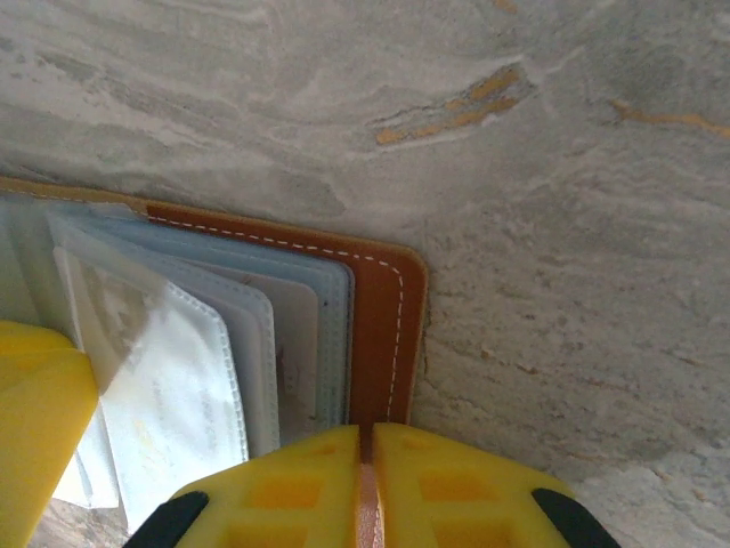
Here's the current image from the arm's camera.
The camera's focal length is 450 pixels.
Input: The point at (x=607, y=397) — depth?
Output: Estimated at 7.6 cm.
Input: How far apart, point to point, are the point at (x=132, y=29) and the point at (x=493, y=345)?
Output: 8.5 cm
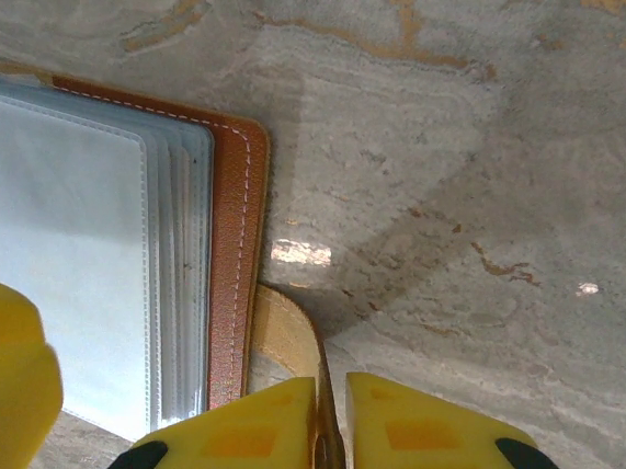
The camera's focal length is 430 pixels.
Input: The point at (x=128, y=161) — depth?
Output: Estimated at 9.2 cm.
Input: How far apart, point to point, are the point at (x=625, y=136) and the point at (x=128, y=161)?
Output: 9.6 cm
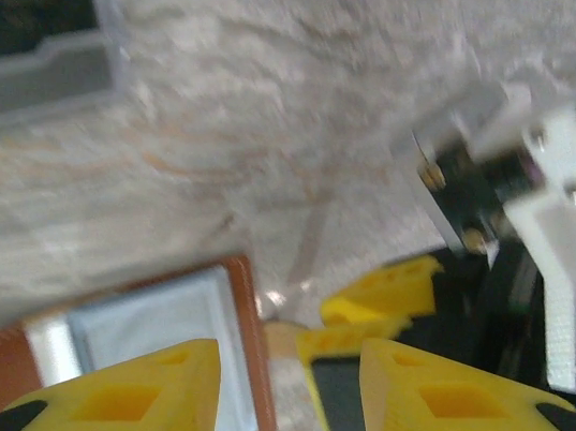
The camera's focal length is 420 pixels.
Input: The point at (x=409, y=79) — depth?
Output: Estimated at 25.0 cm.
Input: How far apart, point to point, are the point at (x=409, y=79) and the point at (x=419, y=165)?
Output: 15.9 cm
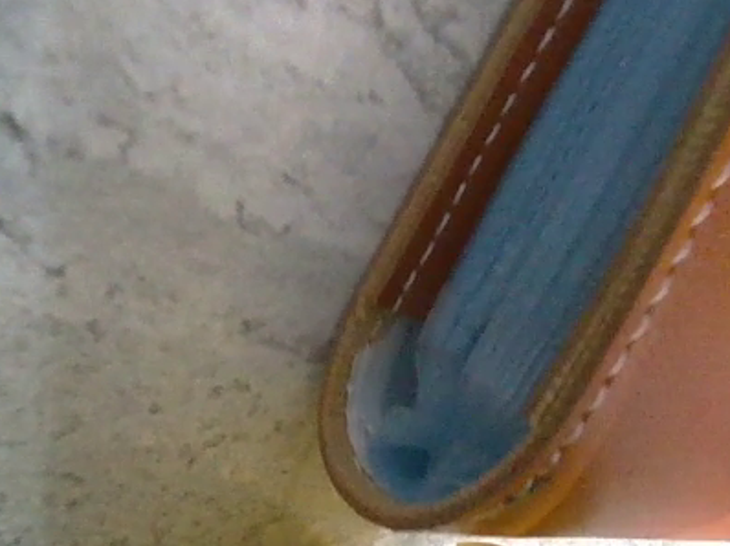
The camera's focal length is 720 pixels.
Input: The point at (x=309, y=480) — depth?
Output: Estimated at 7.9 cm.
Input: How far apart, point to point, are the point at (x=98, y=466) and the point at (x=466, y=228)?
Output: 3.9 cm
